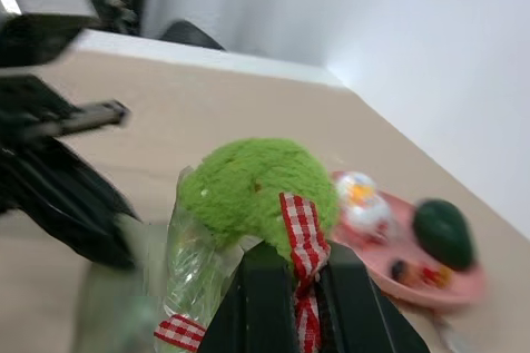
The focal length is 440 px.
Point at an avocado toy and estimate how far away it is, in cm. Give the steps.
Pixel: (440, 226)
Endpoints: (428, 199), (459, 271)
Apparent size = sqrt((459 - 428)**2 + (271 - 199)**2) = 78 px
Real size ~ 8.4 cm
Depth = focal length * real size / apparent size = 440 * 8.4 / 78 = 47.4 cm
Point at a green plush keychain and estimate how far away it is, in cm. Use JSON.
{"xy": [232, 190], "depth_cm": 10.6}
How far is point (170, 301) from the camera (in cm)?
11.4
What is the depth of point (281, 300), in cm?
7.0
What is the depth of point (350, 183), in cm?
50.6
